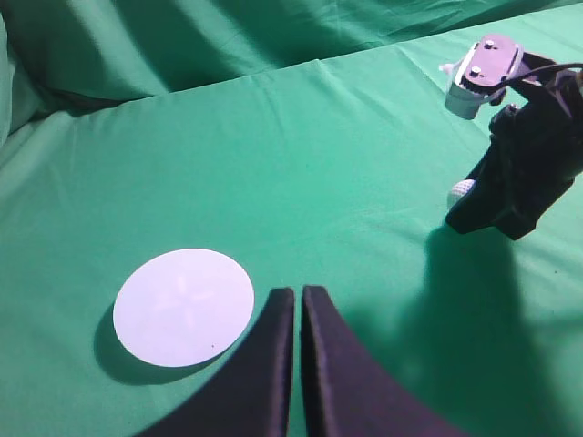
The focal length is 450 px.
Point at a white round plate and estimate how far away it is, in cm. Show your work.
Pixel: (183, 307)
Edge pixels: (119, 339), (247, 275)
Apparent size = √((247 - 119)² + (339 - 275)²) = 143 px
True size ≈ 11.7 cm
Distance from the camera = focal length × true size / apparent size = 450 × 11.7 / 143 = 36.8 cm
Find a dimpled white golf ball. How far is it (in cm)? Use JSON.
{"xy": [458, 191], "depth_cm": 40.0}
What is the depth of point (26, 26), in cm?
59.4
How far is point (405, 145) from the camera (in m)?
0.527
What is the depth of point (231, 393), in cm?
7.0
